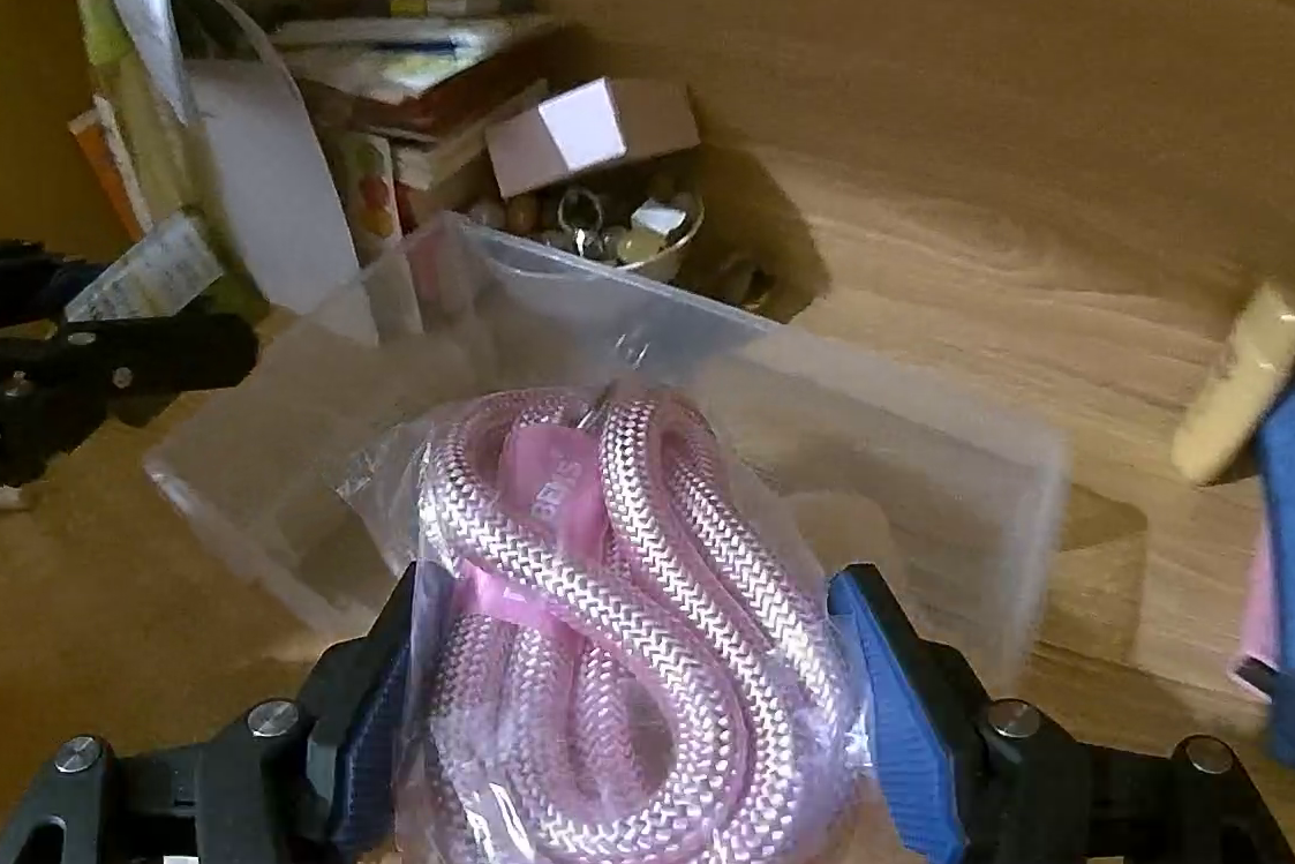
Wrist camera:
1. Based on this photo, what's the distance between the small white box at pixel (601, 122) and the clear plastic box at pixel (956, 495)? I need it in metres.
around 0.197 m
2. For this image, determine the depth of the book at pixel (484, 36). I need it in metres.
around 0.270 m
